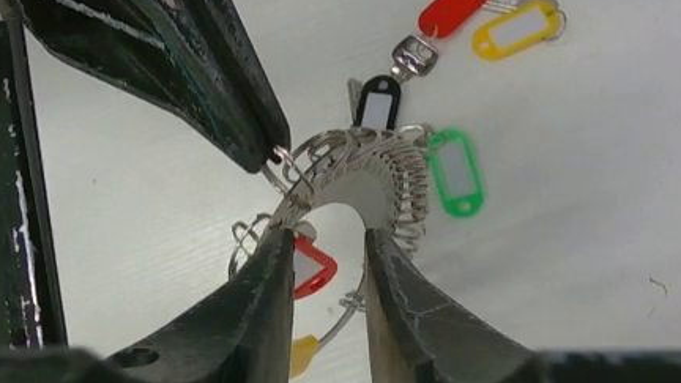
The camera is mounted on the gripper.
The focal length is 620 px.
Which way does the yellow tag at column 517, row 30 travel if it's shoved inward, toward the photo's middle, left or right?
left

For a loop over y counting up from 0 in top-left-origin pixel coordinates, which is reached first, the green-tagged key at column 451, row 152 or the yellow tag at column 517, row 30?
the yellow tag

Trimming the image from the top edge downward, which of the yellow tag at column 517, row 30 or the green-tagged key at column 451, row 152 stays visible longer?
the green-tagged key

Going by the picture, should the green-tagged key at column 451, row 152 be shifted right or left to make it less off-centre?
left

